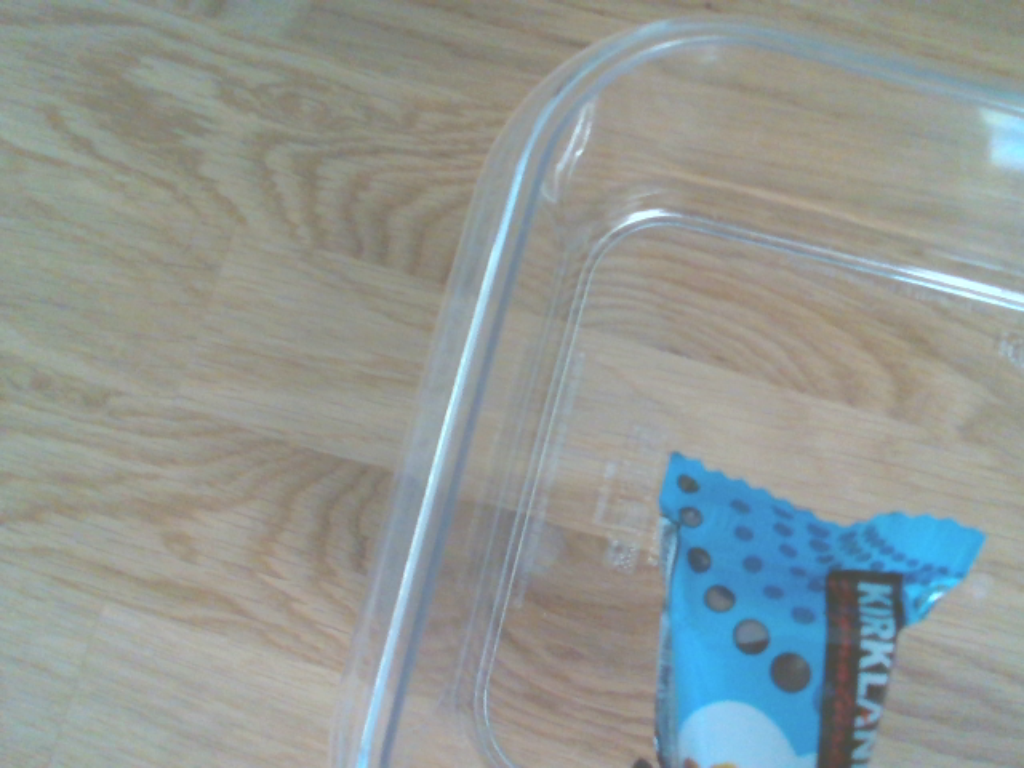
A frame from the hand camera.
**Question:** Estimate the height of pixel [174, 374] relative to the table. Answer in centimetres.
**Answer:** Relative to the table, the height of pixel [174, 374] is 0.0 cm.

